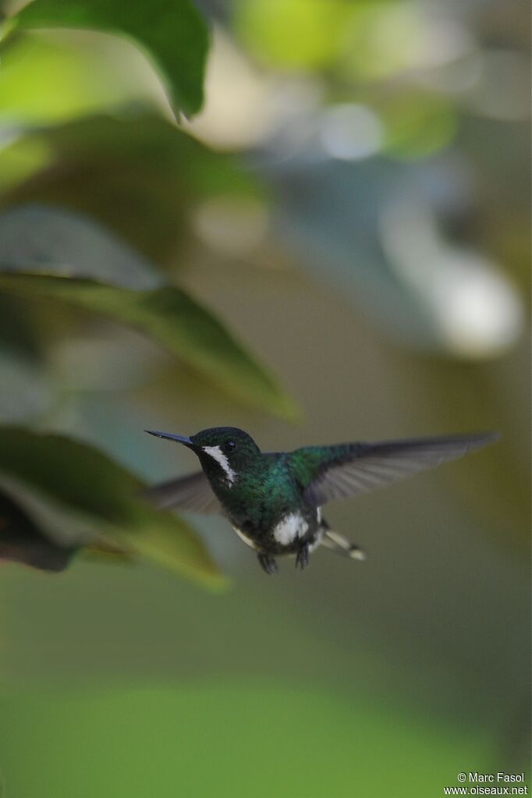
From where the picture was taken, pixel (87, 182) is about 0.430m away.
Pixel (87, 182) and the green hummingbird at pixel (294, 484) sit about 0.138m from each other.
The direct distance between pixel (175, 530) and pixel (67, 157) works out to 0.120m.
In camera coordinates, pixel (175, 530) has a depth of 0.334m.
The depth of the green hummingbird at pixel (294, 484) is 0.328m.
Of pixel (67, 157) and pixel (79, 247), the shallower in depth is pixel (79, 247).
